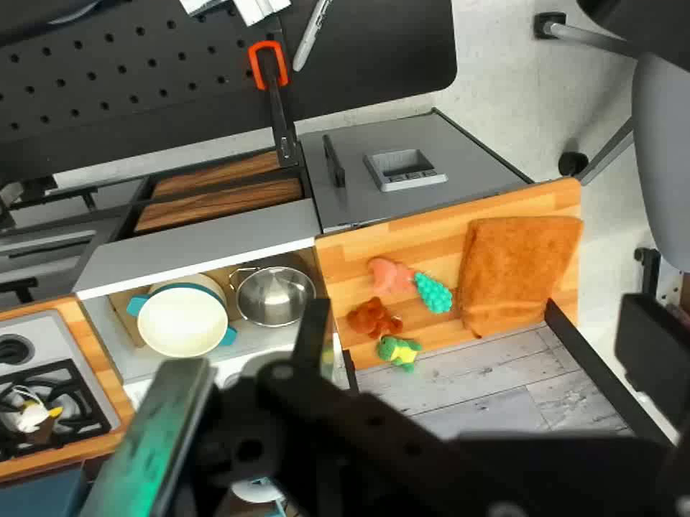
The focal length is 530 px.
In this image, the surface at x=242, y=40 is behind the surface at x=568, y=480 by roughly 37.4 cm.
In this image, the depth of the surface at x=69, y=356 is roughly 75.4 cm.
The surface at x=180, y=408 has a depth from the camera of 10.2 cm.
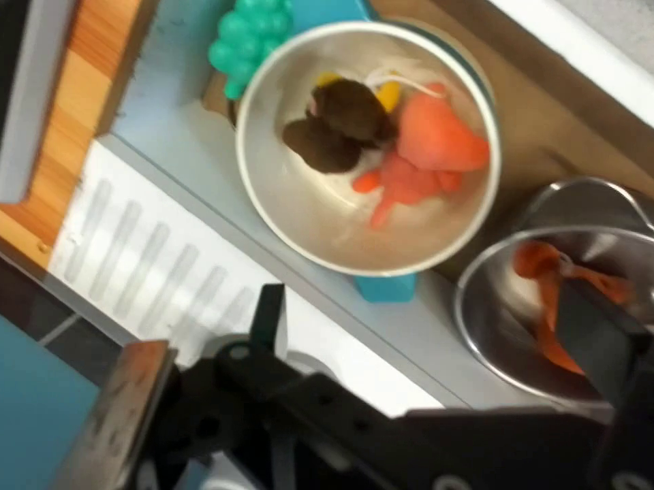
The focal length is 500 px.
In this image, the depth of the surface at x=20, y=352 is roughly 25.5 cm.
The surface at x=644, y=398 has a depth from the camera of 8.9 cm.
